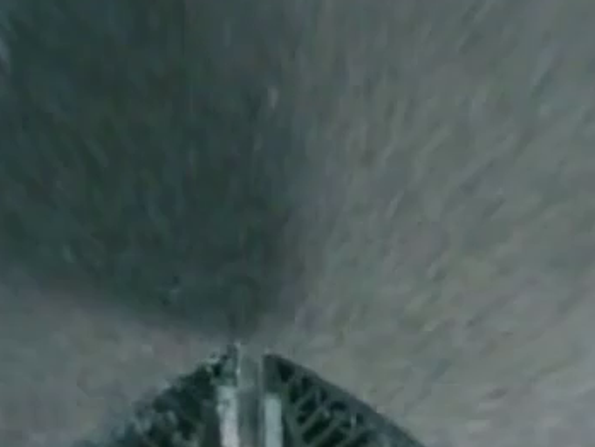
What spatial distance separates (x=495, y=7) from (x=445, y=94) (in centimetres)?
1.6

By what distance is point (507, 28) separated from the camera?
13.0 cm

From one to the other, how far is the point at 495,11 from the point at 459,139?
0.072 feet

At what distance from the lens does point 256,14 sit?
0.131 m

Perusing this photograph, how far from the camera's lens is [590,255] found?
136 mm

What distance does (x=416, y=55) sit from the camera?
0.132 meters

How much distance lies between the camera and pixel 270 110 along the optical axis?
0.134 m

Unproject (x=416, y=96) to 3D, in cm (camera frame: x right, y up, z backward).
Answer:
(2.1, 2.2, -13.3)

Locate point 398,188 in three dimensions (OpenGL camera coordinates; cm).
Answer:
(1.8, 0.6, -13.5)

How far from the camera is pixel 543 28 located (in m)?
0.130

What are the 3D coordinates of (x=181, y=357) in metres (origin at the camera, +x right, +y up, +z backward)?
(-0.021, -0.025, -0.141)

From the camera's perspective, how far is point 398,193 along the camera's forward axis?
0.135 metres

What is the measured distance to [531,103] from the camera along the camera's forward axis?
0.132m

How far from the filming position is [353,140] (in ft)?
0.440
